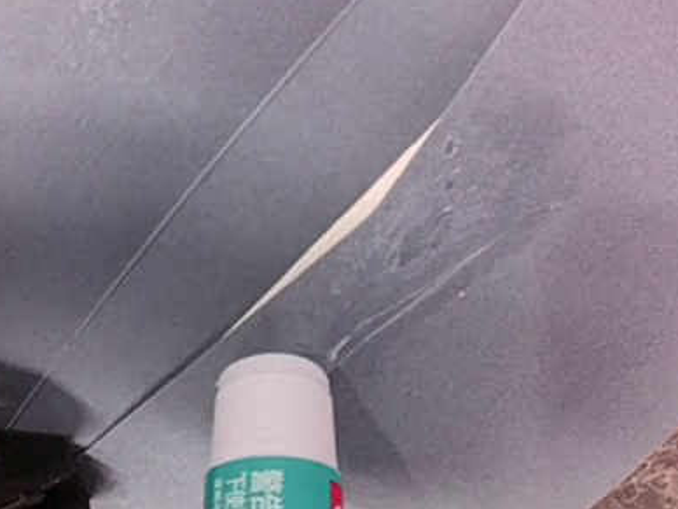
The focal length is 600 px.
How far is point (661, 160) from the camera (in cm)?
10.0
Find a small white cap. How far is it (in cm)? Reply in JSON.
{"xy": [275, 396], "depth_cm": 9.7}
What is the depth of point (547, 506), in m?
0.120
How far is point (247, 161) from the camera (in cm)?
11.2
